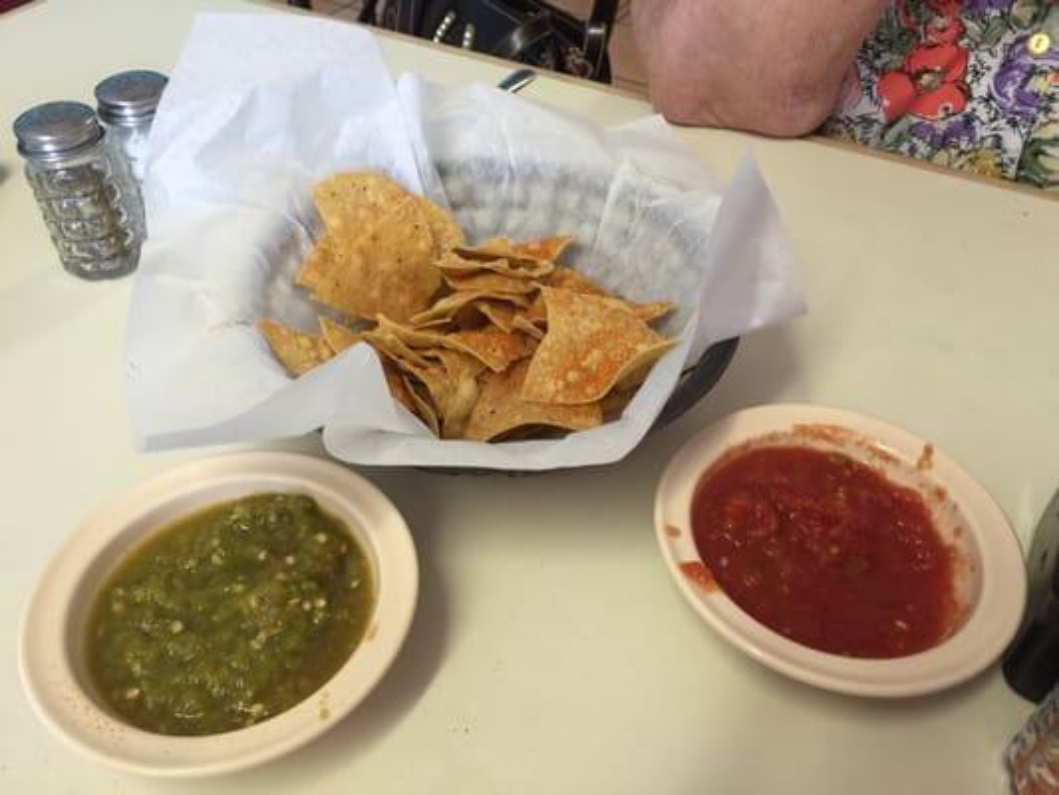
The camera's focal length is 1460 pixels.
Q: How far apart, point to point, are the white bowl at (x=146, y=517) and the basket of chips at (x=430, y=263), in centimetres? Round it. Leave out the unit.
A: 16
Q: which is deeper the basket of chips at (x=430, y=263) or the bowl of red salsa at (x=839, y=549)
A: basket of chips
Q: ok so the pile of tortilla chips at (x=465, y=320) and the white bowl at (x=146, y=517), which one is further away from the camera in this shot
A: pile of tortilla chips
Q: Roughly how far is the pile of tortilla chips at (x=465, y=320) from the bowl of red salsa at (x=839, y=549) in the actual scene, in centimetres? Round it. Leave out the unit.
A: 18
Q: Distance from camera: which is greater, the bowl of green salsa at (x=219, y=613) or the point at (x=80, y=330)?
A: point at (x=80, y=330)
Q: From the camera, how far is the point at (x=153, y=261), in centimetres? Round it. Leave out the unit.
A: 53
